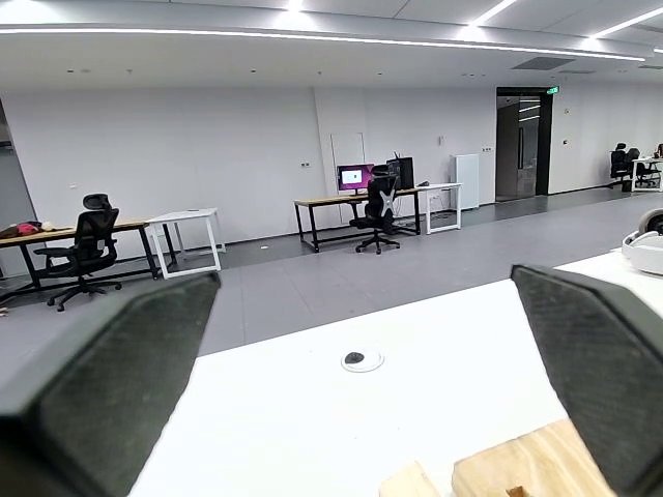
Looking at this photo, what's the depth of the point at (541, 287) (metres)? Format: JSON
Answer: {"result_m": 0.079}
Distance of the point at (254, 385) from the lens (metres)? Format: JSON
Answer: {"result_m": 0.394}
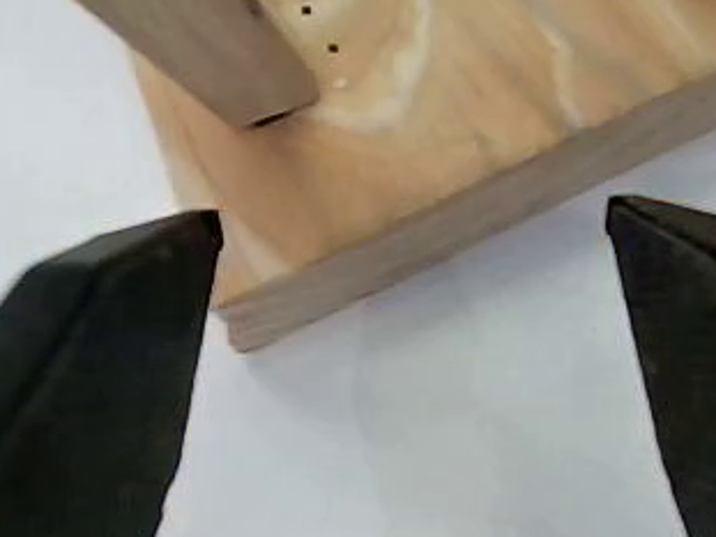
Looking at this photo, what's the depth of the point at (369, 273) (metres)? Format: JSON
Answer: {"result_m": 0.137}
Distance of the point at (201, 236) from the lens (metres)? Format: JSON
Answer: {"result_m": 0.093}
